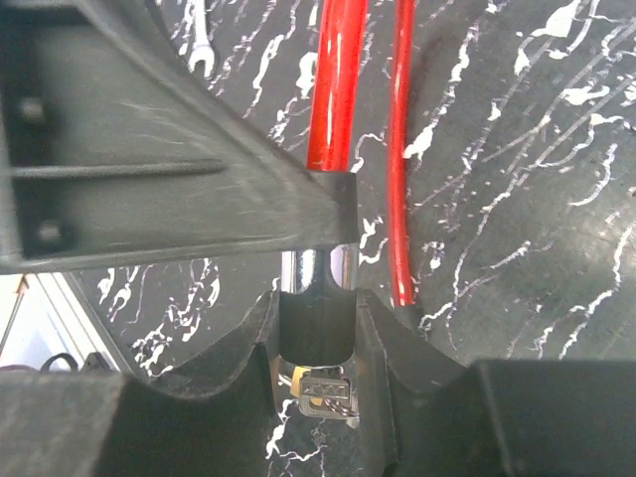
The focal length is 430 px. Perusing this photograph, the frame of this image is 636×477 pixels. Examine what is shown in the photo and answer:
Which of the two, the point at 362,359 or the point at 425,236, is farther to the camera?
the point at 425,236

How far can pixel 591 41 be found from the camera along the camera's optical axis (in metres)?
0.25

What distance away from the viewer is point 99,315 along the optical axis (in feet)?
1.72

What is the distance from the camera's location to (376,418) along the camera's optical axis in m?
0.08

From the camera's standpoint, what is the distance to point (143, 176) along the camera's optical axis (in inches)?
4.40

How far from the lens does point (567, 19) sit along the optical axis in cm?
25.5

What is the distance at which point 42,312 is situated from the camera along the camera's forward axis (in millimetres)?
613

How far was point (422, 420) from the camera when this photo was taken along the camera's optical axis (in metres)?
0.05

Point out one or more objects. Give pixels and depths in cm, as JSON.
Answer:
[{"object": "silvery key", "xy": [323, 392], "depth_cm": 13.7}]

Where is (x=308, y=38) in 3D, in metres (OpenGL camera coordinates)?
(-0.008, 0.171, -0.369)

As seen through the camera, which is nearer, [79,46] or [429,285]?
[79,46]

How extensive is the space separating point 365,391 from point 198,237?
58mm

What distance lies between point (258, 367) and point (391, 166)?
0.24 m

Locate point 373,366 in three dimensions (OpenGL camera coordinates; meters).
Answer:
(0.011, -0.026, -0.086)

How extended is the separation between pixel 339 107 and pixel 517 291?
19.0 cm

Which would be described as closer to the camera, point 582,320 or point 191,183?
point 191,183

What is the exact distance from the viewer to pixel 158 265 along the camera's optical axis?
18.31 inches

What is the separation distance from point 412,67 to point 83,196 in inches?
10.38
